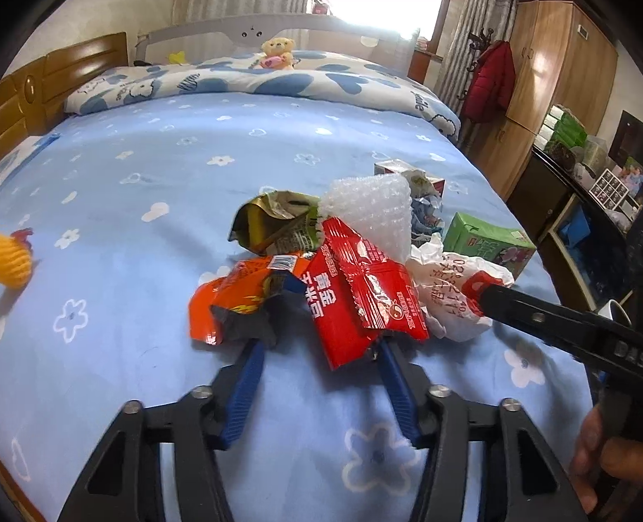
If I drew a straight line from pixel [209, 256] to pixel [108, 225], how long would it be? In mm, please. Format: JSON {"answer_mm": 168}
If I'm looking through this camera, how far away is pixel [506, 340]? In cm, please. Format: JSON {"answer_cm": 16.4}
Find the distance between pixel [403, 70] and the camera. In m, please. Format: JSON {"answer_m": 1.058}
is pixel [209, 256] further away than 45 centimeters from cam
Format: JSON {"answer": false}
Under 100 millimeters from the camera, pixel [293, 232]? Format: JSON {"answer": false}
